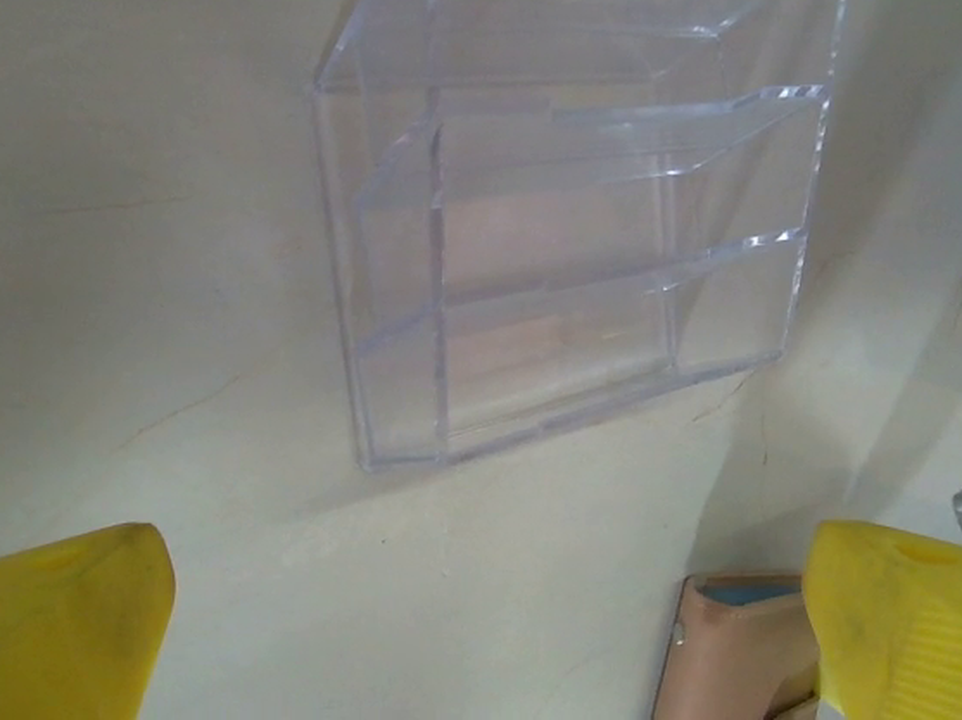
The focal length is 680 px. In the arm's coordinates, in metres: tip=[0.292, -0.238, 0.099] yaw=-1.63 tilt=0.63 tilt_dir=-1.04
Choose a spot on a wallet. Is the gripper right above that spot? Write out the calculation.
Wallet: at (741, 651)
Going straight down, the gripper lands at: (309, 420)
Gap right in the picture ≈ 0.136 m
Gap up in the picture ≈ -0.096 m
Picture right, in the arm's axes = (cos(yaw), sin(yaw)) = (cos(-1.63), sin(-1.63)) = (-0.059, -0.998)
Picture up, in the arm's axes = (-sin(yaw), cos(yaw)) = (0.998, -0.059)
Move = gap right × picture right + gap up × picture up = 0.136 × (-0.059, -0.998) + (-0.096) × (0.998, -0.059) = (-0.104, -0.130) m
Target = tip + move = (0.292, -0.238) + (-0.104, -0.130) = (0.188, -0.368) m
Distance to move = √((-0.104)² + (-0.130)²) = 0.166 m
Lined up (within 0.02 m)? 0.166 ≥ 0.02, so no
